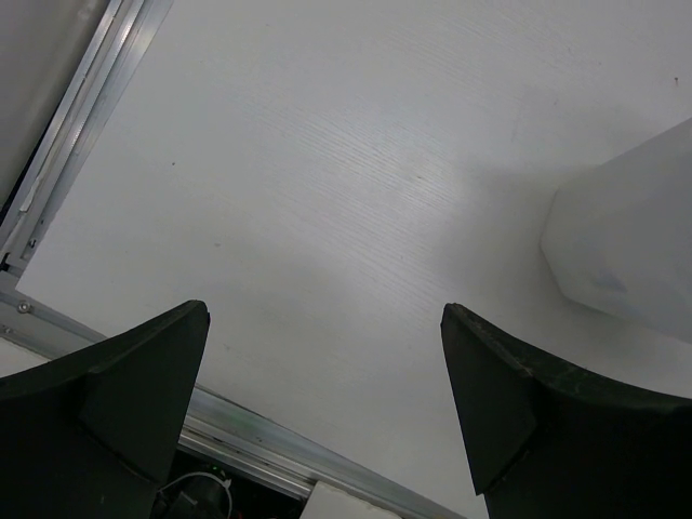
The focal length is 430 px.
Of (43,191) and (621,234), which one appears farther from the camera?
(43,191)

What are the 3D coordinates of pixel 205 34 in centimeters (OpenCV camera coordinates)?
(-13.4, -23.2, 42.6)

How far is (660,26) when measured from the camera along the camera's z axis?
45.8 centimetres

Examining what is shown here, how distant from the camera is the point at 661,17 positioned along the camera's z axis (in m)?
0.458

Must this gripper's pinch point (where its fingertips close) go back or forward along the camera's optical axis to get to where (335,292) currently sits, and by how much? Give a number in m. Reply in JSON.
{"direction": "forward", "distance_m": 0.289}

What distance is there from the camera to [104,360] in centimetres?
9.0

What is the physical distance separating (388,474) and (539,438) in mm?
409

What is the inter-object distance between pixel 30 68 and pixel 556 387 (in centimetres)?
52.0

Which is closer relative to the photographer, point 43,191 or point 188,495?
point 188,495

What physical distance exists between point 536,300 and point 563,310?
1.29 inches

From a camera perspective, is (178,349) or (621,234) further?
(621,234)

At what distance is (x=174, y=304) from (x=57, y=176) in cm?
17.4

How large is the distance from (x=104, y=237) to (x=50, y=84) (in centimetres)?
16.4

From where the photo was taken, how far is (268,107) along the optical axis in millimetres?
431

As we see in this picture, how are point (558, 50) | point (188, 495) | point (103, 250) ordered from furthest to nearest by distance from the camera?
point (558, 50)
point (103, 250)
point (188, 495)

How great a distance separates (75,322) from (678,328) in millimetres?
518

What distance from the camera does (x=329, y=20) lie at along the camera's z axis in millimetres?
434

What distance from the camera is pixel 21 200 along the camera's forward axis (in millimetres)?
427

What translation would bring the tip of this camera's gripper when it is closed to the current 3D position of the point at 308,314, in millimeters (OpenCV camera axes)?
(-25, 35, 287)

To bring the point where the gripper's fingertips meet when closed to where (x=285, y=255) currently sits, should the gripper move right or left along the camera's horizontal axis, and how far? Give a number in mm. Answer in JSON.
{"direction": "left", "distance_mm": 48}

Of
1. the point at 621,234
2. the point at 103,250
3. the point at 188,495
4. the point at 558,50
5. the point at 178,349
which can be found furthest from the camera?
the point at 558,50

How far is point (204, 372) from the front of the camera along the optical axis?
42.9 cm

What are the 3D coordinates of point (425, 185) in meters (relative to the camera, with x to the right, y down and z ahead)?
(0.091, -0.081, 0.443)

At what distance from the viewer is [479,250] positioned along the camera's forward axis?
0.447 metres

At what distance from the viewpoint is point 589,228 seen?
35.7cm

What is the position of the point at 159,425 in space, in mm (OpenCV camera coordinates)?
(-48, 43, 113)

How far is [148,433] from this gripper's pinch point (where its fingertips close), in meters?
0.066
